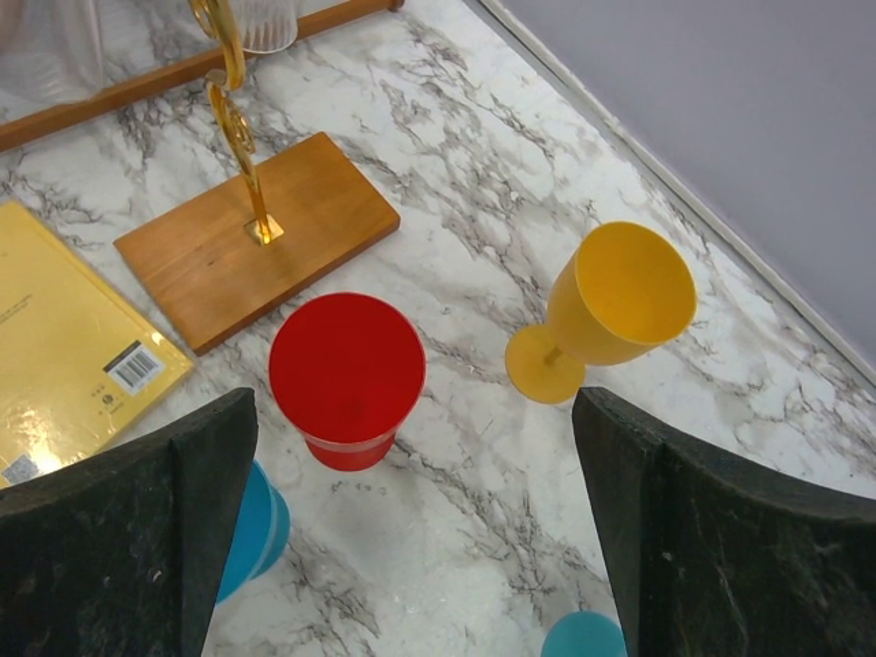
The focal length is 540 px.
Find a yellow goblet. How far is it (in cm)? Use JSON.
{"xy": [624, 293], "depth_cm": 38.3}
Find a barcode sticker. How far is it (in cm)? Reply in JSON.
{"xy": [134, 366], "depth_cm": 41.1}
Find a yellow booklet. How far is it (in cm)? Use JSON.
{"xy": [86, 363], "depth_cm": 40.5}
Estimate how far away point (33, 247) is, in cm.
43.1
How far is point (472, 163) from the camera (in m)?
0.557
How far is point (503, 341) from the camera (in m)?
0.488
